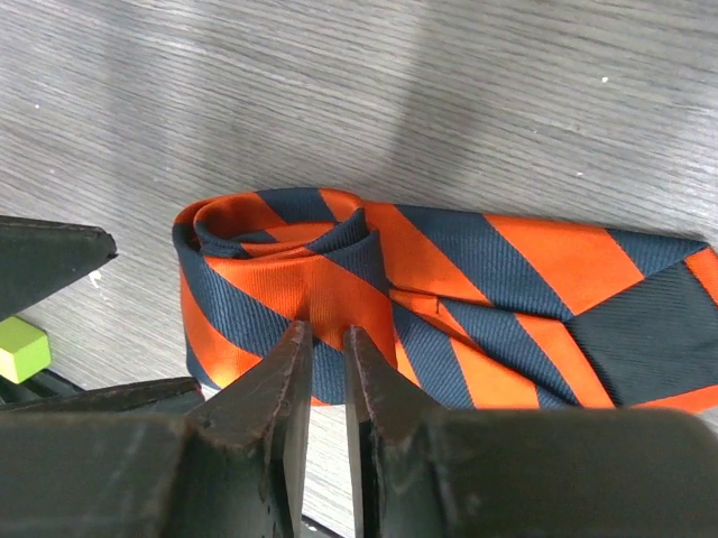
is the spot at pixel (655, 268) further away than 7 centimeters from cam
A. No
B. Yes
B
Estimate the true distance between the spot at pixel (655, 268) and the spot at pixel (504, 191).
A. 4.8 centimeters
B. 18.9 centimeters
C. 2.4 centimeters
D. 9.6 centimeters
A
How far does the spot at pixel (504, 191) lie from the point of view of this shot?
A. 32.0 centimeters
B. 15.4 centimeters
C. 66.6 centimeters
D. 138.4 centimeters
B
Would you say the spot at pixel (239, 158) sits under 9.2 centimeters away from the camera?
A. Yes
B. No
B
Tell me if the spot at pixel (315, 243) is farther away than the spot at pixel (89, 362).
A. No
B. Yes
A
